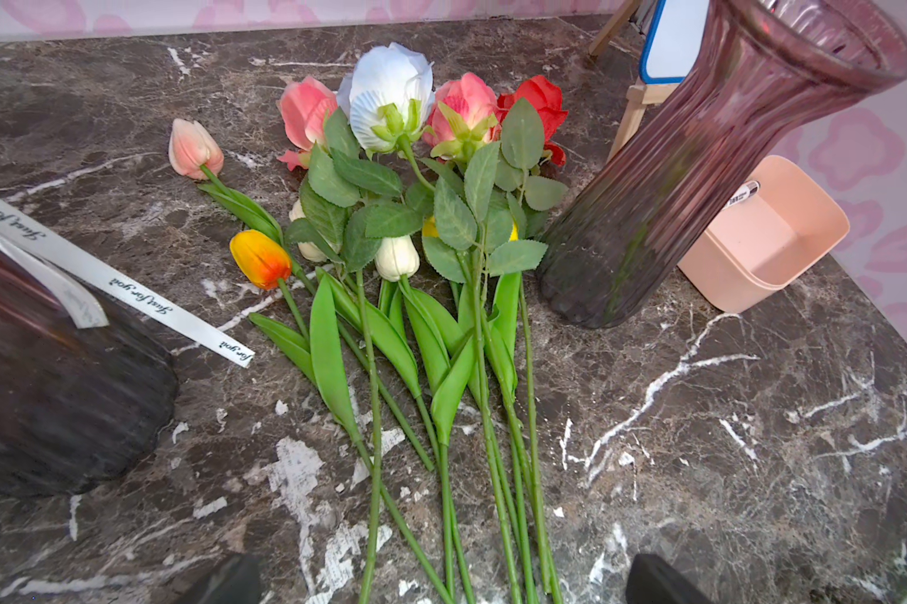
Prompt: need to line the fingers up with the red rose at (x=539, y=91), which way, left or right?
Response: Right

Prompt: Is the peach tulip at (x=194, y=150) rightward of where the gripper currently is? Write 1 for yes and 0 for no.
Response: 0

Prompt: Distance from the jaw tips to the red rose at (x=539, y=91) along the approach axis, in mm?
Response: Approx. 375 millimeters

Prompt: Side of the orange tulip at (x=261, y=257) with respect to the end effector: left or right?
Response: Left

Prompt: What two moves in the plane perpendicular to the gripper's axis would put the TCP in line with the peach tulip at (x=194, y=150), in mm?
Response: Left by 193 millimeters and up by 80 millimeters

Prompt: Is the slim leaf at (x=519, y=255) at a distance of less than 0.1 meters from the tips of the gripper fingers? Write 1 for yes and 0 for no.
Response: 0

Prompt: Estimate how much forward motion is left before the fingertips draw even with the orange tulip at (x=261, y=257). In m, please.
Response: Approx. 0.219 meters

